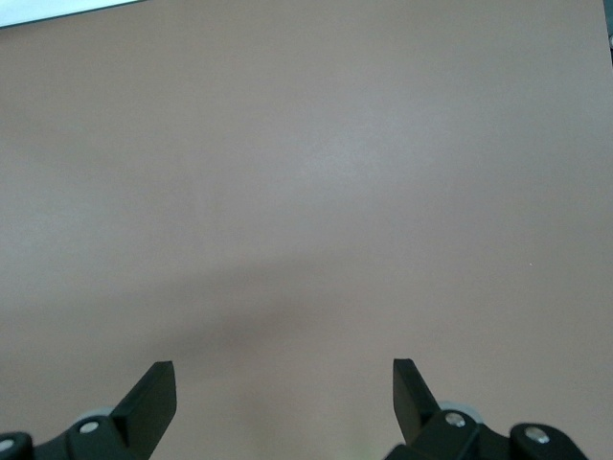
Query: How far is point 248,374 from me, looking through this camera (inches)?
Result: Along the camera's viewing axis, point 248,374 is 27.0 in out.
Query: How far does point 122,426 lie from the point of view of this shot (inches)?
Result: The camera is separated from point 122,426 by 4.5 in.
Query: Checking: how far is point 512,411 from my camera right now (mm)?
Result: The z-distance from the camera to point 512,411 is 692 mm.
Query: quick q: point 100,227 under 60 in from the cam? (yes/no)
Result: Yes.
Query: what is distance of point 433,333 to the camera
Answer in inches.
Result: Point 433,333 appears at a camera distance of 26.7 in.
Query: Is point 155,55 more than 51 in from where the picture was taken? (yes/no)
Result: No.
